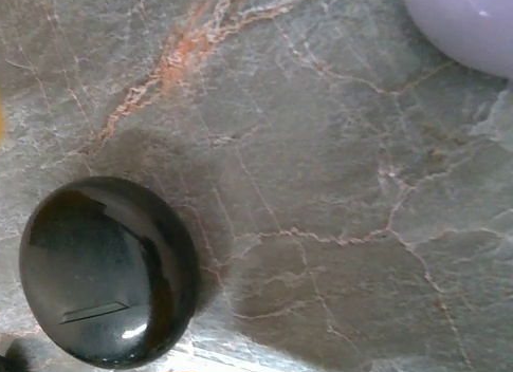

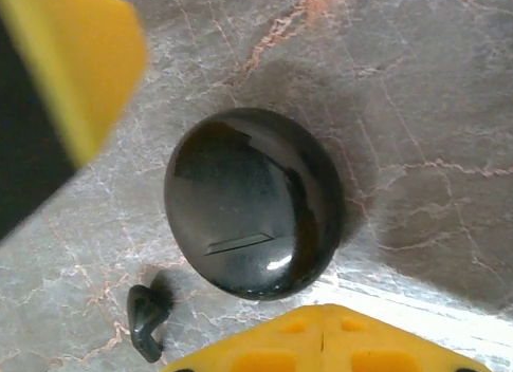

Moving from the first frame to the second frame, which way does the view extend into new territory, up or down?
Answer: Down
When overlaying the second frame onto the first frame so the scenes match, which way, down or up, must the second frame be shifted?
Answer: Down
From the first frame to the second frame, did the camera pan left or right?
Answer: Left
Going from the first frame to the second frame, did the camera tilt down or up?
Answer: Down
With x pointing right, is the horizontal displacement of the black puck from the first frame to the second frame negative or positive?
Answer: Positive
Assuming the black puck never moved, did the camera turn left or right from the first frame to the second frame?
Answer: Left
